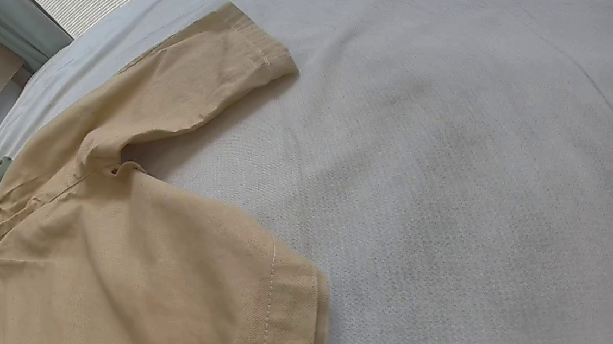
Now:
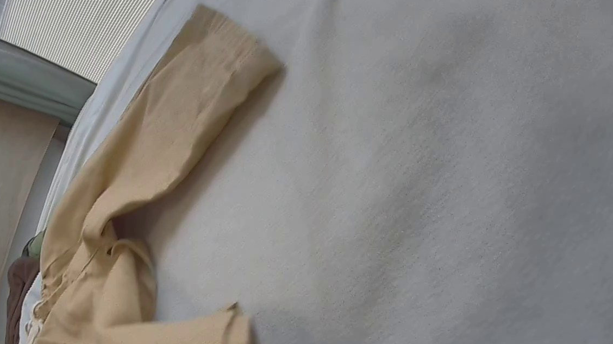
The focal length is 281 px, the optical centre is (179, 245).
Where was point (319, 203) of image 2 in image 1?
[313, 154]
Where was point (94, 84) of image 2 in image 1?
[71, 37]
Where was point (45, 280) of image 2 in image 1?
[1, 205]
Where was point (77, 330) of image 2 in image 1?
[47, 246]
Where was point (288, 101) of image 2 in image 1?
[298, 94]
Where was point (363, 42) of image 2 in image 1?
[357, 75]
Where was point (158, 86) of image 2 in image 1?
[171, 54]
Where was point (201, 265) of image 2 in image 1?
[212, 186]
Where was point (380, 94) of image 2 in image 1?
[360, 106]
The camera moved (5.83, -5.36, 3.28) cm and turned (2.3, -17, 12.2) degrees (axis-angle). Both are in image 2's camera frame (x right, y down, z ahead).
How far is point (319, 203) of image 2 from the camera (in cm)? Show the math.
In image 1: (313, 154)
Lens distortion: too large to triangulate
Depth by eye ≈ 9.5 cm
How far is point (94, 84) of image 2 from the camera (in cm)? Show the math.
In image 1: (71, 37)
Lens distortion: too large to triangulate
Depth by eye ≈ 118.6 cm
